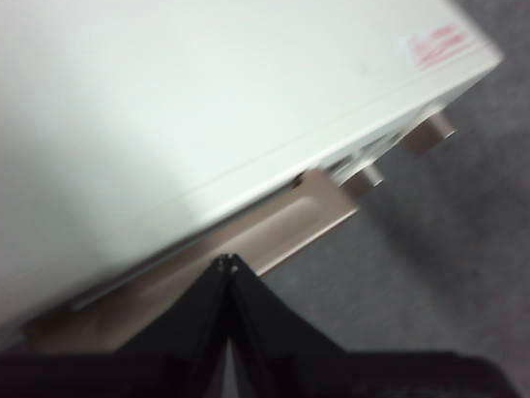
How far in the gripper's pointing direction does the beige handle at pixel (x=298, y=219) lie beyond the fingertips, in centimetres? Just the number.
6
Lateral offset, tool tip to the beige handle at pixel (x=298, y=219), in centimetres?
right: 3
